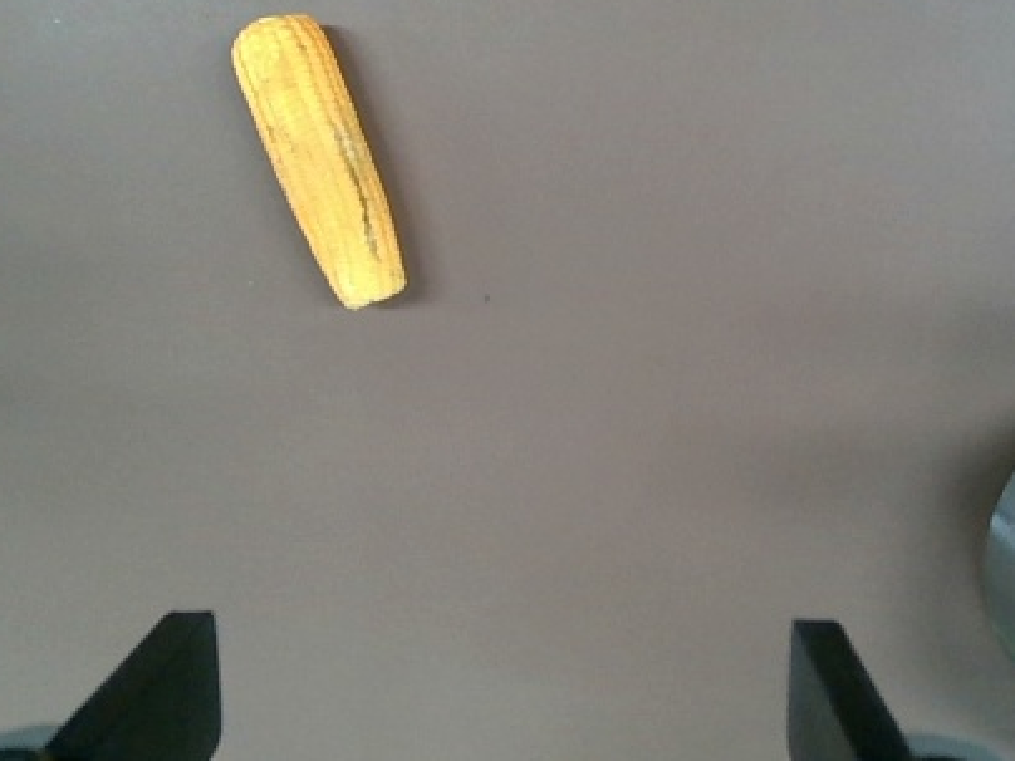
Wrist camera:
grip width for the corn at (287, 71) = 47 mm
